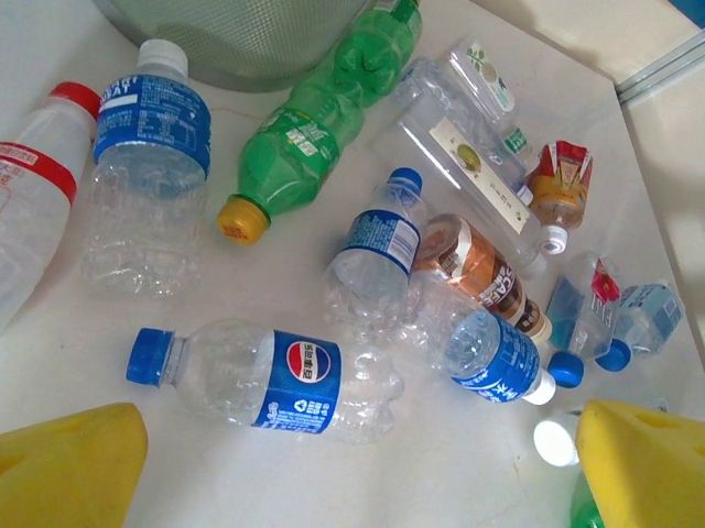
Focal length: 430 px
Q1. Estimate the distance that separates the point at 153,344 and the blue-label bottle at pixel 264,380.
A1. Around 62mm.

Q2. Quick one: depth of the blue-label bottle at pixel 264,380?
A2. Roughly 234mm from the viewpoint.

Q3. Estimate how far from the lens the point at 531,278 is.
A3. Depth: 426mm.

